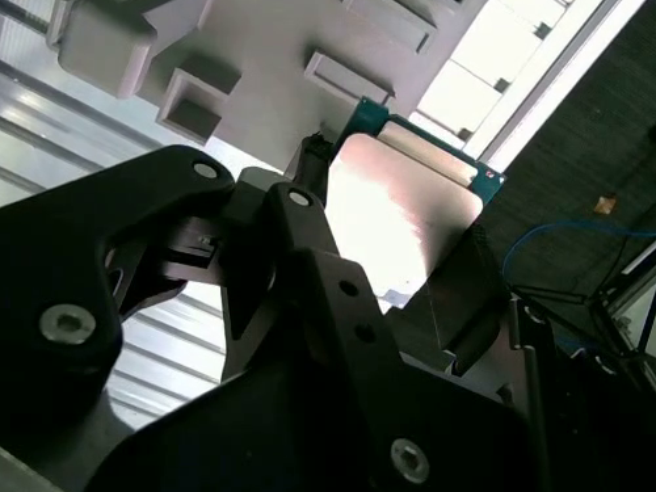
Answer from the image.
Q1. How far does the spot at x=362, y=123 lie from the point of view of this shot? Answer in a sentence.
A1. The camera is 5.9 in from the spot at x=362, y=123.

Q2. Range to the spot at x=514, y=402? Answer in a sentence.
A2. I'd estimate 3.7 in.

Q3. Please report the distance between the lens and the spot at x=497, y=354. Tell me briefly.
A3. Close to 4.5 in.

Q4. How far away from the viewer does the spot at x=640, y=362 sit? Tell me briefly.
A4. Estimated at 43.2 in.

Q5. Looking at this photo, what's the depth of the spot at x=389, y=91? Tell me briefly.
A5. Maybe 12.9 in.

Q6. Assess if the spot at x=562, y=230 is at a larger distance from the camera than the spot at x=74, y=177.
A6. Yes.

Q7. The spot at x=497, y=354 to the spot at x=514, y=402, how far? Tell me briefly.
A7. About 0.9 in.

